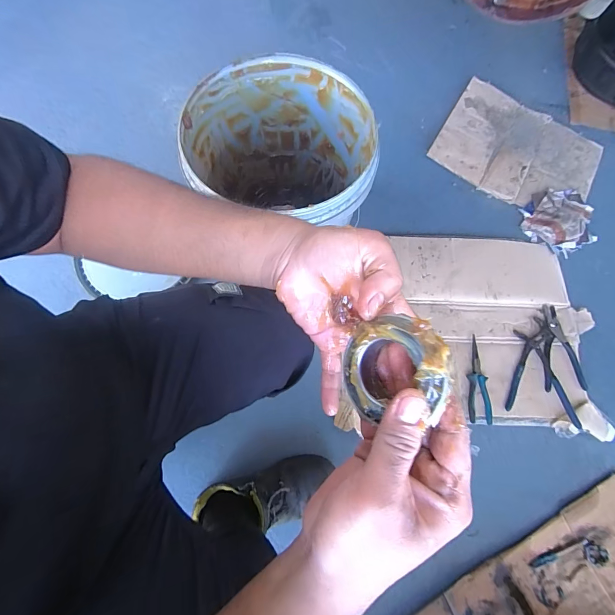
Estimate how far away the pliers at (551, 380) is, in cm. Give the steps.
Edge pixels: (551, 306), (575, 427)
Real size across the view ≈ 28.5 cm
Size in pixels = √((575 - 551)² + (427 - 306)²) = 123 px
Focal length ≈ 340 px
Depth = focal length × real size / size in pixels = 340 × 28.5 / 123 = 78.8 cm
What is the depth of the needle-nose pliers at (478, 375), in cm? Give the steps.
Edge pixels: (475, 337), (486, 423)
Real size across the view ≈ 19.7 cm
Size in pixels = √((486 - 475)² + (423 - 337)²) = 87 px
Depth = focal length × real size / size in pixels = 340 × 19.7 / 87 = 77.0 cm
